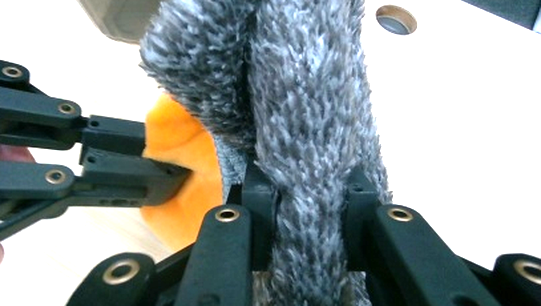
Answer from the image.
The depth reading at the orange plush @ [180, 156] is 109 millimeters.
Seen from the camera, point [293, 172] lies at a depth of 74 millimeters.
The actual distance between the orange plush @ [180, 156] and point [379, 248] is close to 76 millimeters.
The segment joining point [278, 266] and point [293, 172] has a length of 25 millimeters.
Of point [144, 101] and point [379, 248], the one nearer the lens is point [379, 248].
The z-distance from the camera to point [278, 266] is 75 millimeters.
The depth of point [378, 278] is 69 millimeters.
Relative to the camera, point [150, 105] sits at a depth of 248 millimeters.
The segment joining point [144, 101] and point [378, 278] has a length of 238 millimeters.
